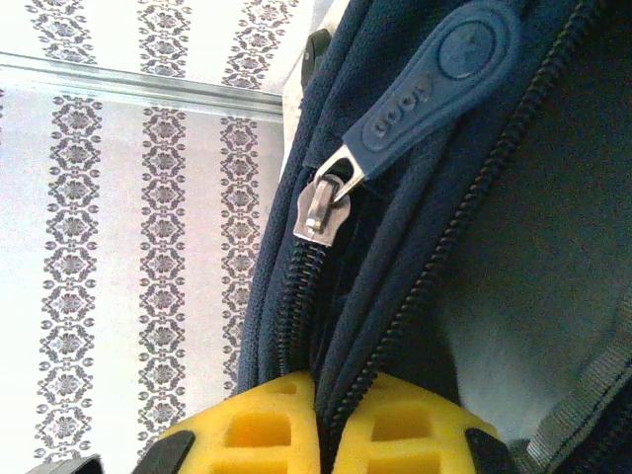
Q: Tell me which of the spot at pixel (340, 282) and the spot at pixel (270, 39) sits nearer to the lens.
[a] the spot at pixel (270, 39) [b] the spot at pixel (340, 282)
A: b
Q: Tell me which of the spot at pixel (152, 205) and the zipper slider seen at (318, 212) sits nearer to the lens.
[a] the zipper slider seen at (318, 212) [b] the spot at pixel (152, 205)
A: a
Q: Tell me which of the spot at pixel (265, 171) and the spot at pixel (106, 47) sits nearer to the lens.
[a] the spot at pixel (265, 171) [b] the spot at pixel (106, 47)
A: b
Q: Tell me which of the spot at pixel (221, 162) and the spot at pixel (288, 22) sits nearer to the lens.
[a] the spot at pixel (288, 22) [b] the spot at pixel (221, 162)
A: a
